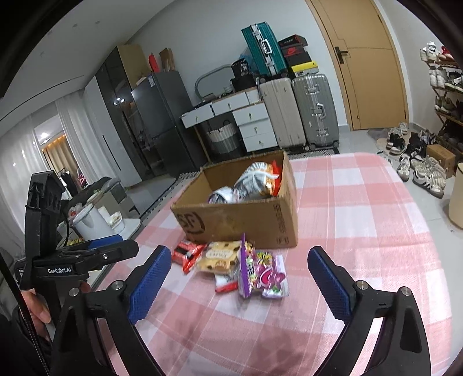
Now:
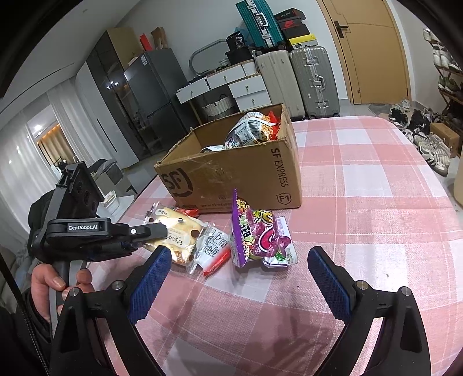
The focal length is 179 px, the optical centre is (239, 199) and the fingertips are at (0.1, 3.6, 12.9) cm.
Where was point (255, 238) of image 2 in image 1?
[257, 275]
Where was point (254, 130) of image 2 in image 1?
[259, 182]
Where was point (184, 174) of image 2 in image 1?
[198, 217]
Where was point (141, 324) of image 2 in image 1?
[156, 340]
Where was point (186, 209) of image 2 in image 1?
[197, 244]
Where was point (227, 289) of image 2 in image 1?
[233, 313]
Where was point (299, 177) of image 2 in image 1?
[296, 222]
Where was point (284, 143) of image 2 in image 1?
[284, 201]
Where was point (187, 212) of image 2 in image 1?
[199, 247]
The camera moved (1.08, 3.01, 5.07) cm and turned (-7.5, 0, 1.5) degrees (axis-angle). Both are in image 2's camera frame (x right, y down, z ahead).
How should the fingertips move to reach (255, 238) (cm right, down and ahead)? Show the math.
Match in image 1: (257, 275)
Lens distortion: too large to triangulate
Depth by eye ≈ 16.4 cm
Right of the camera = (x - centre x) × depth / focal length = (255 - 239) × 16.4 / 179 = 1.5 cm
Down from the camera = (y - centre y) × depth / focal length = (238 - 199) × 16.4 / 179 = 3.6 cm
Offset = (right, down, depth) - fingertips = (1.5, 3.6, 16.4) - (0.1, 3.6, 12.9) = (1.4, 0.0, 3.5) cm
Between the fingers? no
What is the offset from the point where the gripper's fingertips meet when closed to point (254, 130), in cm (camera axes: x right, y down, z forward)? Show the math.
Match in image 1: (259, 182)
Lens distortion: too large to triangulate
Depth by eye ≈ 23.5 cm
Right of the camera ≈ 2.1 cm
Down from the camera ≈ -9.8 cm
Offset = (right, down, depth) - fingertips = (2.1, -9.8, 23.5) - (0.1, 3.6, 12.9) = (2.0, -13.4, 10.6) cm
Between the fingers? no
